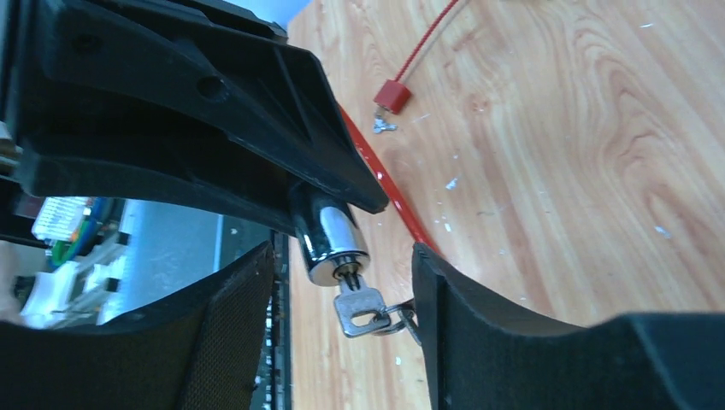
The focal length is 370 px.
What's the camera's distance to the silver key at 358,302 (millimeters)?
It's about 126 millimeters away.
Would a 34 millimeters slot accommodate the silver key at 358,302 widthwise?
yes
